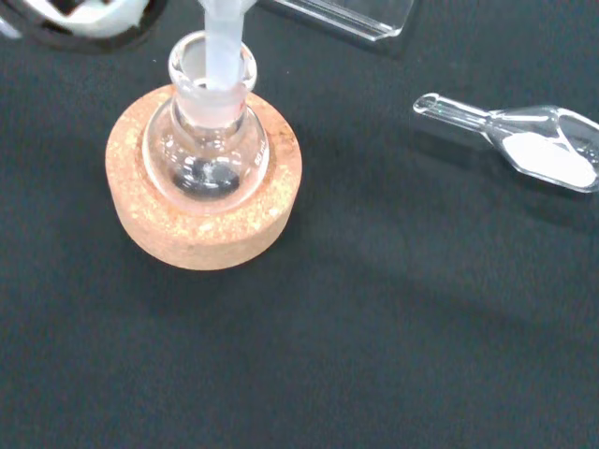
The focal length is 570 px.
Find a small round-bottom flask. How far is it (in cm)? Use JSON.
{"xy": [204, 149], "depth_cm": 21.5}
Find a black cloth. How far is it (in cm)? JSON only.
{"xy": [418, 312], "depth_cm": 25.2}
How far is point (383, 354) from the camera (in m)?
0.241
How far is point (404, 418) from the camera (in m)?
0.231
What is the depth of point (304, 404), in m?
0.226
